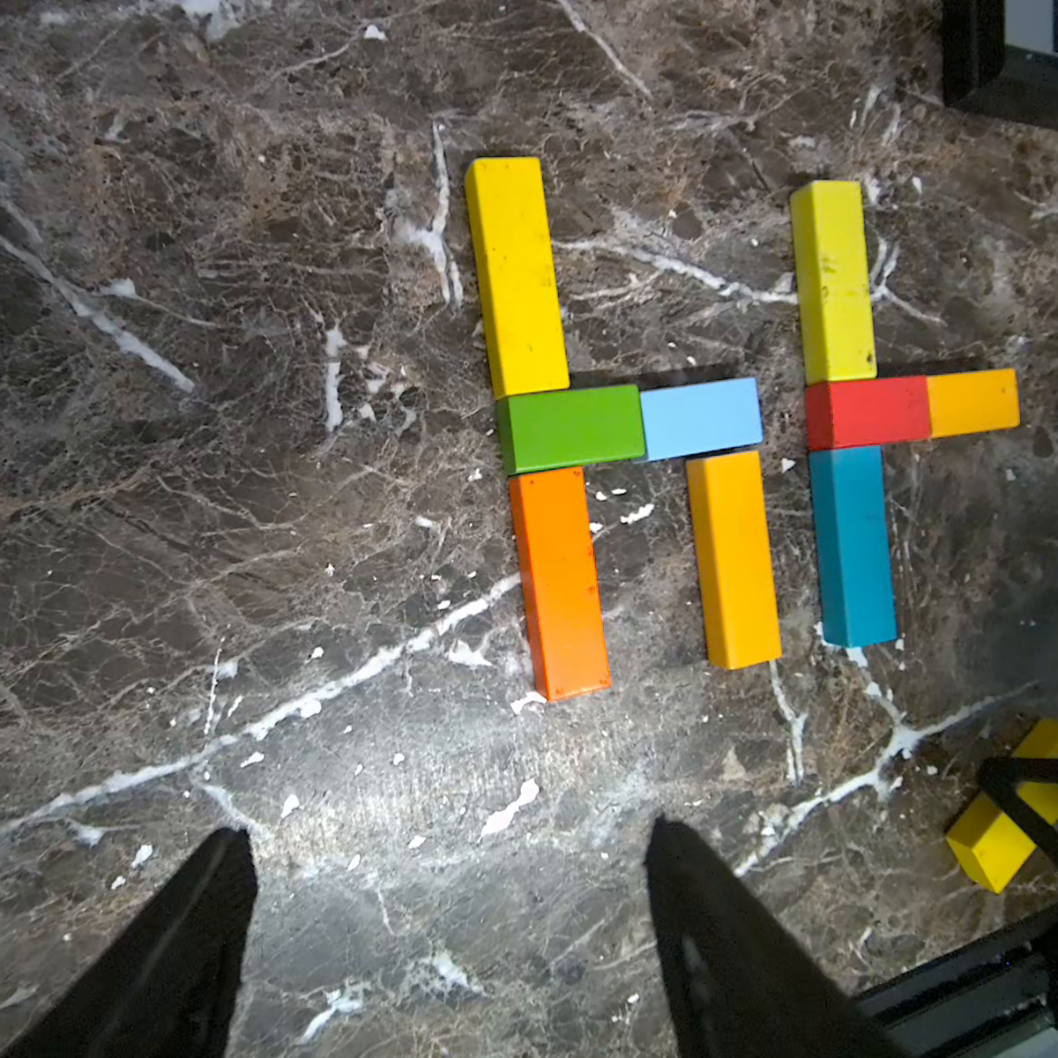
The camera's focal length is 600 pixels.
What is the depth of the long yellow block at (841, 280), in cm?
28.3
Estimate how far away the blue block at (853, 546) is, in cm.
28.7
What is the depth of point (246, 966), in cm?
22.9
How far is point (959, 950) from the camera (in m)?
0.317
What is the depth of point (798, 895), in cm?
29.2
